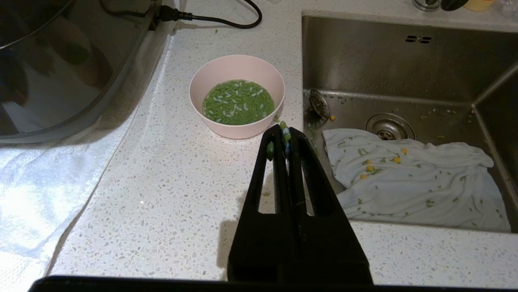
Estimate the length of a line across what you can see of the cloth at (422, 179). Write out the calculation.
Physical size: about 35.8 cm
Edges: (332, 172), (496, 186)
Apparent size = sqrt((496 - 332)^2 + (186 - 172)^2) = 165 px
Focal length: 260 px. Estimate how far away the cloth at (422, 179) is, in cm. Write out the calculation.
Depth = focal length * physical size / apparent size = 260 * 35.8 / 165 = 56.4 cm
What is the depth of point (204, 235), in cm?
28.2
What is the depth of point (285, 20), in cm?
48.4
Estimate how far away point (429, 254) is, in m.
0.27
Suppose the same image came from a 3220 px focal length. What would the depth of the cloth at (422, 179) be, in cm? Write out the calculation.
Depth = focal length * physical size / apparent size = 3220 * 35.8 / 165 = 698.6 cm
